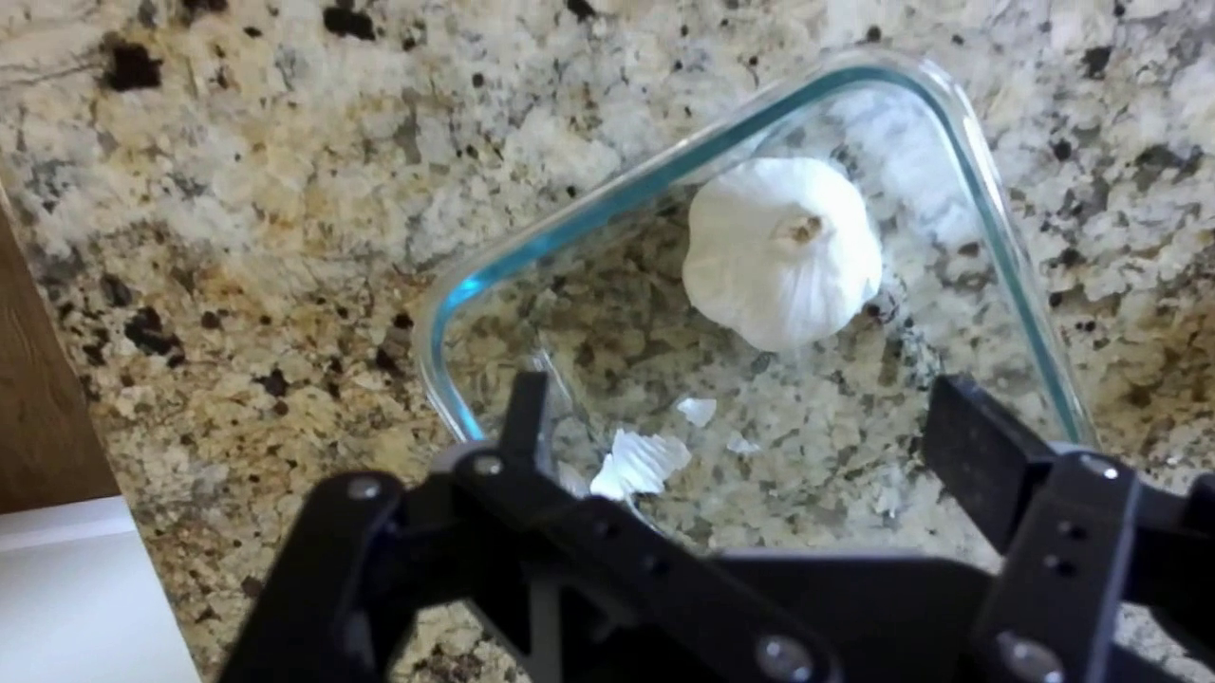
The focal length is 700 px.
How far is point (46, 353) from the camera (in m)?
1.26
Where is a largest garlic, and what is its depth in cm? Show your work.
Position in the image: (782, 264)
Endpoints: (684, 287), (866, 218)
Apparent size = √((866 - 684)² + (287 - 218)²) = 195 px
True size ≈ 5.9 cm
Depth = focal length · true size / apparent size = 700 · 5.9 / 195 = 21.2 cm
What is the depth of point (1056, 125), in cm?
23.3
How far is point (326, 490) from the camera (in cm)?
10.6
